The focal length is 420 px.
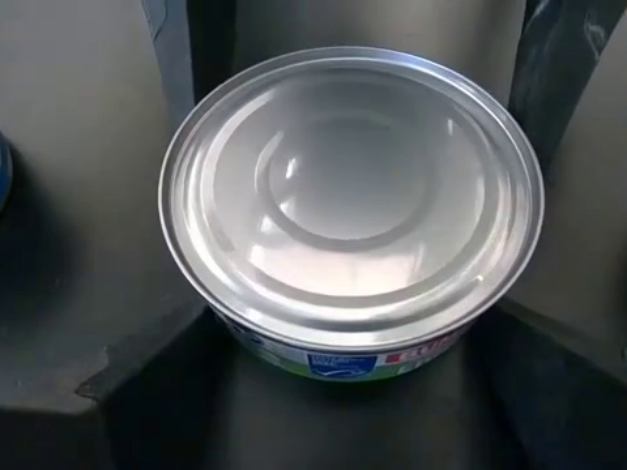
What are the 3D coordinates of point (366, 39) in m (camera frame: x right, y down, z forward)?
(0.021, -0.078, 0.170)

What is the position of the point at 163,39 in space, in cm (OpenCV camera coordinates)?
(-4.0, -5.2, 11.2)

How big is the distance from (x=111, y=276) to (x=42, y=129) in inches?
2.79

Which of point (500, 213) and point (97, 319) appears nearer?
point (500, 213)

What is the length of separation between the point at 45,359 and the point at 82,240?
0.035 metres

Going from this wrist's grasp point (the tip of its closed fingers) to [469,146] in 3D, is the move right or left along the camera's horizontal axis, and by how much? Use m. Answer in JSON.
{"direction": "right", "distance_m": 0.022}

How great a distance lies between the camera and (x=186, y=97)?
117 mm

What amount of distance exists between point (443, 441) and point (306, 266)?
2.16 inches

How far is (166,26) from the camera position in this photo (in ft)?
0.363

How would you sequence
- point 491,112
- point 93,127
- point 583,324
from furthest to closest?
point 93,127 > point 583,324 > point 491,112

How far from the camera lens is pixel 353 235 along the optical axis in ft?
0.258

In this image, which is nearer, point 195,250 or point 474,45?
point 195,250

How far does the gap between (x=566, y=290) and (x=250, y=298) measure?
0.288 feet

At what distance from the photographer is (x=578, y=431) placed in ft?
0.234

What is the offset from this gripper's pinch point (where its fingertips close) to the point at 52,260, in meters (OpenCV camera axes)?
(-0.085, -0.013, 0.012)

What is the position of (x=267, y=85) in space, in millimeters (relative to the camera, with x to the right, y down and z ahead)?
(-10, -34, 95)

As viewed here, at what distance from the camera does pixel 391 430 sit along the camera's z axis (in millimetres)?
96

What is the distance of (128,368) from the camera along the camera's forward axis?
0.217 feet

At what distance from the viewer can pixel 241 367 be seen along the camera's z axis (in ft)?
0.343

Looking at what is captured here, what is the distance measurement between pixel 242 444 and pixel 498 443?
2.28 inches

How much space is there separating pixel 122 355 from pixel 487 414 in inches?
3.17

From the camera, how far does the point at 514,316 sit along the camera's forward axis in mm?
90

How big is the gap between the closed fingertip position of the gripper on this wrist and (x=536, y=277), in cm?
5.2

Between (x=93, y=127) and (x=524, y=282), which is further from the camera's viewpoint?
(x=93, y=127)

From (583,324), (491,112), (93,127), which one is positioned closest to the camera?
(491,112)

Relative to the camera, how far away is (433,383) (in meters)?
0.101

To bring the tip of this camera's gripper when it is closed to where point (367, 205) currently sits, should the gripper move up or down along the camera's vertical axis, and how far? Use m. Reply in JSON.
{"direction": "up", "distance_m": 0.026}
